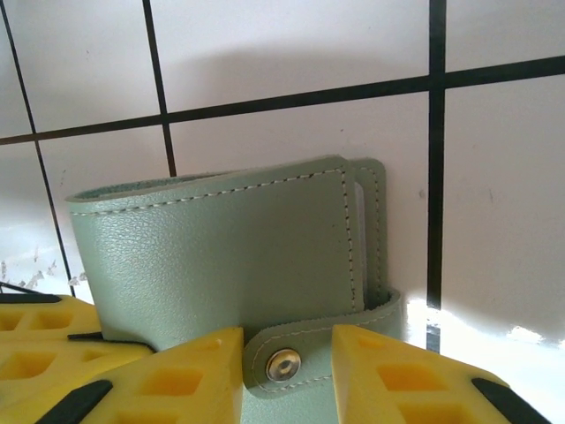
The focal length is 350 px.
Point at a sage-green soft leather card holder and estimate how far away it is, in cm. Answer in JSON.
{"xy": [274, 251], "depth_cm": 8.5}
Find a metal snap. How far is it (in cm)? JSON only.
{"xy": [283, 364], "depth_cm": 9.0}
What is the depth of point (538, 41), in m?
0.077
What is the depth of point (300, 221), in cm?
8.4
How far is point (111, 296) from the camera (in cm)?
8.8
